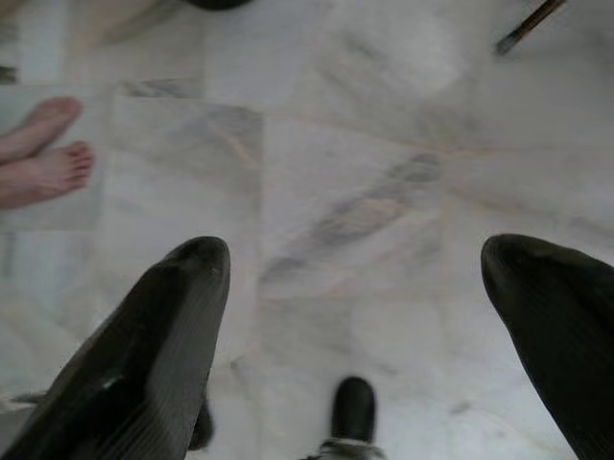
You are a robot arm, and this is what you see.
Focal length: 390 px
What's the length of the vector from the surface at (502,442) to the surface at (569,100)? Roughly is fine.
Approx. 0.70 meters
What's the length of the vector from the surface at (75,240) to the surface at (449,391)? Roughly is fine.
Approx. 0.80 meters
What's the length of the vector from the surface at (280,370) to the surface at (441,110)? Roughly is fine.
Approx. 0.59 meters
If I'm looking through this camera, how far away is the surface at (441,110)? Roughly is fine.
Approx. 0.79 meters
